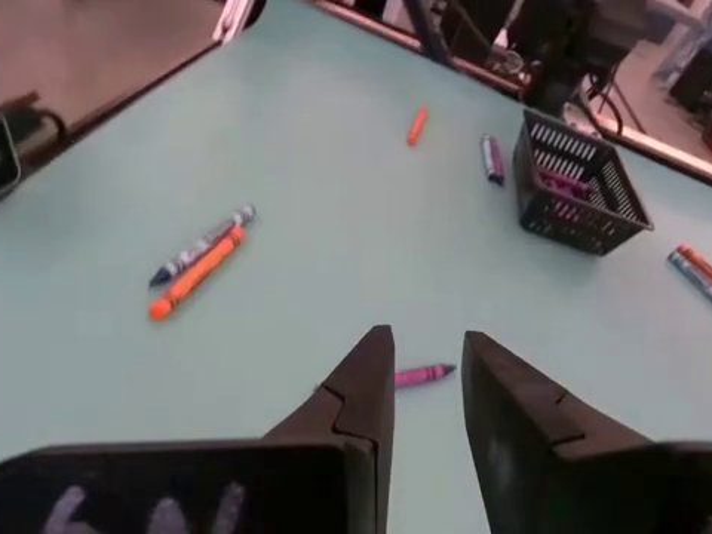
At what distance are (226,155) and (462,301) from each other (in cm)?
20.9

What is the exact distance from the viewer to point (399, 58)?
623 mm

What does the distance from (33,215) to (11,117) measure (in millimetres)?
56

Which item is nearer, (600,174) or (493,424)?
(493,424)

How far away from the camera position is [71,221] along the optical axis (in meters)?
0.29

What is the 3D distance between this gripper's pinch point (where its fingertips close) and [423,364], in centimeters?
18.1

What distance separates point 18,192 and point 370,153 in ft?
0.85

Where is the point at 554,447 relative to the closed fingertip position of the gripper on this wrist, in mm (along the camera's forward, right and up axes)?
(-48, 7, -4)

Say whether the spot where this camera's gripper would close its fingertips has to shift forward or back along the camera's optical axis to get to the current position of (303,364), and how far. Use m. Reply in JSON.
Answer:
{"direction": "forward", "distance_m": 0.153}

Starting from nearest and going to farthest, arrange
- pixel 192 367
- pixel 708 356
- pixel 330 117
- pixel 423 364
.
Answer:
pixel 192 367, pixel 423 364, pixel 708 356, pixel 330 117

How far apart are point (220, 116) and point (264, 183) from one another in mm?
89

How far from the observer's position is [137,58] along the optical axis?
1.453ft

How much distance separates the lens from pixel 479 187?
450mm

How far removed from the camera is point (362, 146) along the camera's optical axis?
44.1 centimetres

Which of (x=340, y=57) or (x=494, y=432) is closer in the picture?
(x=494, y=432)

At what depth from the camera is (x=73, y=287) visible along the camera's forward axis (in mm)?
257

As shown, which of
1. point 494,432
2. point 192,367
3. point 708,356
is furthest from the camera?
point 708,356

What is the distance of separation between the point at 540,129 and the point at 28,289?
46.3 centimetres

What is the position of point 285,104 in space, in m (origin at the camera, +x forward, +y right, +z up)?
(0.451, -0.064, 0.150)

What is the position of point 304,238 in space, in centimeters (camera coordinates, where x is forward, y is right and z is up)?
(33.4, -3.4, 2.0)

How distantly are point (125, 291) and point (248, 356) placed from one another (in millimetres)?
75

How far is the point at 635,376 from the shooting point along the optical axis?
1.079 ft

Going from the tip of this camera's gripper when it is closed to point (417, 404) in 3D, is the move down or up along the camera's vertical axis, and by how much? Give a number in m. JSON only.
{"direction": "down", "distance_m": 0.056}

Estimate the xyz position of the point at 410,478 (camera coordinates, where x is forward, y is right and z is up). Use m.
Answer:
(0.228, 0.026, -0.102)

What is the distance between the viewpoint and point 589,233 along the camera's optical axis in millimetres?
405

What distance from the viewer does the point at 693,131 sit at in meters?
3.64
